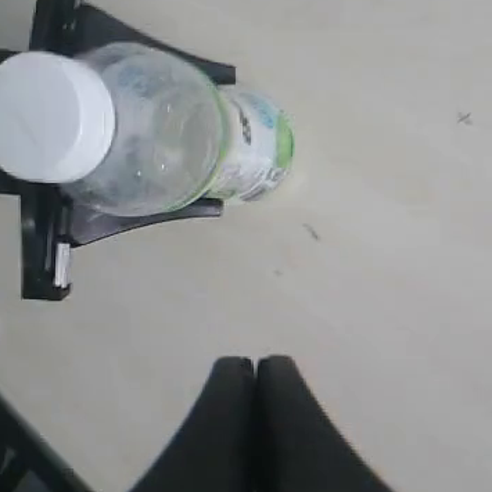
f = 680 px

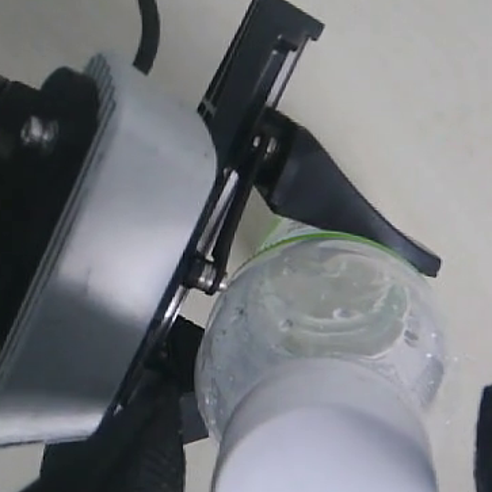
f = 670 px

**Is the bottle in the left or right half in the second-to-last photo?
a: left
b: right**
a: left

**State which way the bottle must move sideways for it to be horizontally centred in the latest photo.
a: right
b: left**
b: left

